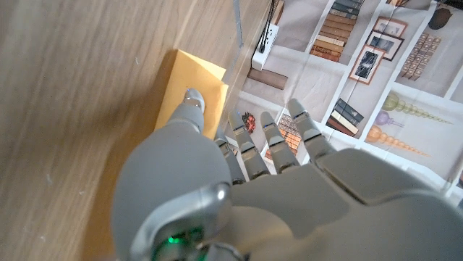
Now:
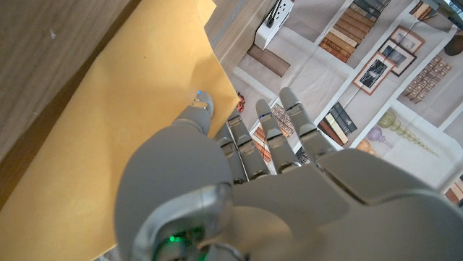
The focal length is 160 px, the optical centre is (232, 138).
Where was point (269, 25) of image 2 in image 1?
[262, 51]
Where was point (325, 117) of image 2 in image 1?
[331, 115]
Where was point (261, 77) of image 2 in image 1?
[265, 95]
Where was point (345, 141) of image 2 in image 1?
[355, 132]
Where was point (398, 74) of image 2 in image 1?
[390, 59]
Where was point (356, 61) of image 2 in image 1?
[347, 58]
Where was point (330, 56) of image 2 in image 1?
[323, 60]
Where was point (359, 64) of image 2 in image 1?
[350, 59]
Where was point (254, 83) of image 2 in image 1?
[259, 101]
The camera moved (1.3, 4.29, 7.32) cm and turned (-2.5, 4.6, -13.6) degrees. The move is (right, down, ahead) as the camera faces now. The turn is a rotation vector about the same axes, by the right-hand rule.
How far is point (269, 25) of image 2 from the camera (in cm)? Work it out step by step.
Same point in image 1: (262, 51)
Lens distortion: small, but non-square pixels can throw off triangulation
Depth by eye ≈ 53.0 cm
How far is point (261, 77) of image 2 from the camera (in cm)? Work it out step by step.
Same point in image 1: (265, 95)
Lens distortion: small, but non-square pixels can throw off triangulation
Depth by eye ≈ 60.0 cm
